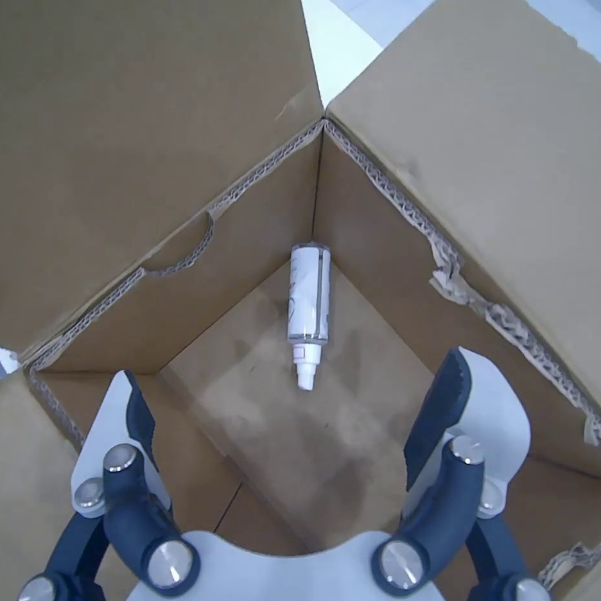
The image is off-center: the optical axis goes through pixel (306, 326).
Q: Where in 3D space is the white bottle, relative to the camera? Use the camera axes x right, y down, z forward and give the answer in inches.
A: 0.1, -0.8, 10.8
